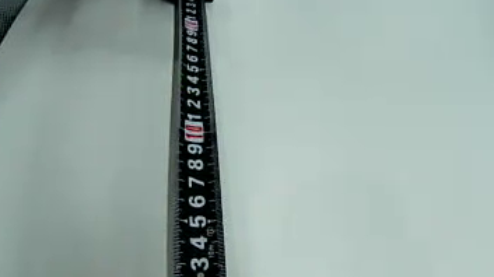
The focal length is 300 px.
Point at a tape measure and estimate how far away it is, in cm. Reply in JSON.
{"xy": [198, 232], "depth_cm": 13.8}
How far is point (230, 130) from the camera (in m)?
0.17
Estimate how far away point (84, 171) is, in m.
0.16
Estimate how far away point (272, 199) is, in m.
0.15
